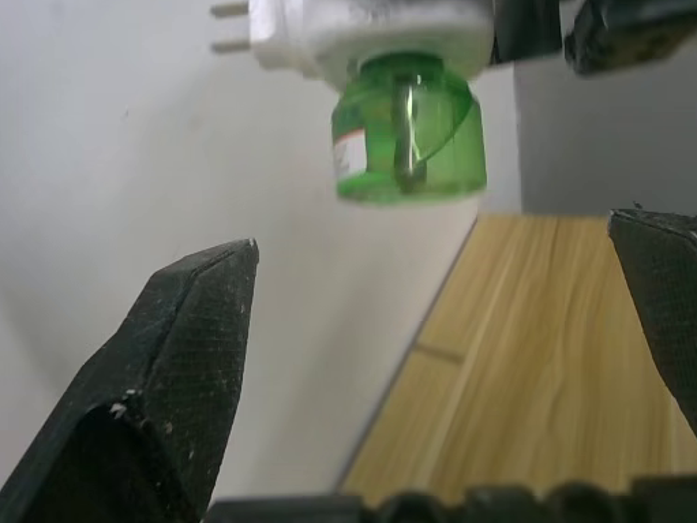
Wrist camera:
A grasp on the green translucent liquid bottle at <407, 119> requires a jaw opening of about 3.9 centimetres.
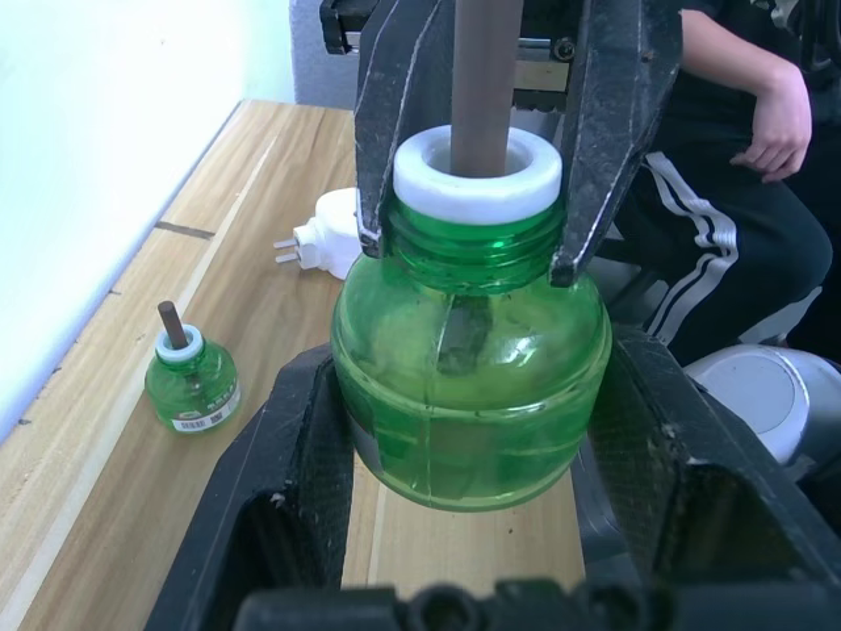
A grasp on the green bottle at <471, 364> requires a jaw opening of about 3.8 centimetres.
